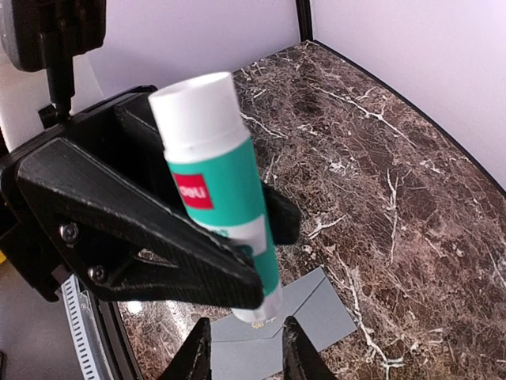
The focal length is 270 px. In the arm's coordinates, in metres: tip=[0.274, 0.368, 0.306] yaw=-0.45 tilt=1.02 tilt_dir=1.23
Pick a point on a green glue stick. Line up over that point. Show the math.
Green glue stick: pixel (209, 153)
Where the gripper would land: (286, 339)
Offset right in the image: about 0.005 m, after correcting for the viewing angle (in raw pixels, the point is left of the landing spot)
Offset up in the image: about 0.028 m
Image right, in the arm's axes = (cos(yaw), sin(yaw)) = (cos(-0.45), sin(-0.45)) = (0.900, -0.435)
Image up, in the arm's axes = (-sin(yaw), cos(yaw)) = (0.435, 0.900)
Move = offset right * image right + offset up * image up = 0.005 * (0.900, -0.435) + 0.028 * (0.435, 0.900) = (0.017, 0.023) m
New position = tip + move = (0.274, 0.368) + (0.017, 0.023) = (0.291, 0.391) m
Length of the move = sqrt(0.017^2 + 0.023^2) = 0.029 m
Lined up before the move (within 0.02 m)? 0.029 >= 0.02, so no
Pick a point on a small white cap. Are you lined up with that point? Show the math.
Small white cap: pixel (269, 309)
Where the gripper would land: (286, 339)
Offset right in the image: about 0.011 m, after correcting for the viewing angle (in raw pixels, the point is left of the landing spot)
Offset up in the image: about 0.005 m
Image right, in the arm's axes = (cos(yaw), sin(yaw)) = (cos(-0.45), sin(-0.45)) = (0.900, -0.435)
Image up, in the arm's axes = (-sin(yaw), cos(yaw)) = (0.435, 0.900)
Move = offset right * image right + offset up * image up = 0.011 * (0.900, -0.435) + 0.005 * (0.435, 0.900) = (0.012, 0.000) m
New position = tip + move = (0.274, 0.368) + (0.012, 0.000) = (0.286, 0.368) m
Length of the move = sqrt(0.012^2 + 0.000^2) = 0.012 m
Lined up (within 0.02 m)? 0.012 < 0.02, so yes
